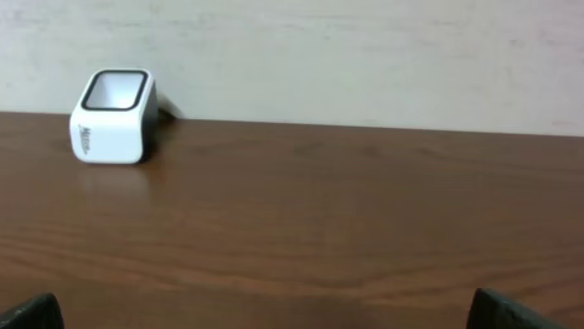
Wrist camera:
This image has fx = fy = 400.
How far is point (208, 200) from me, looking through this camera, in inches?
16.7 in

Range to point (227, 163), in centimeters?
49.5 cm

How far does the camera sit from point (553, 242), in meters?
0.388 m

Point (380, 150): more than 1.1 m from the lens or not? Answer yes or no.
no

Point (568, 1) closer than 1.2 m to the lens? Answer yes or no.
yes

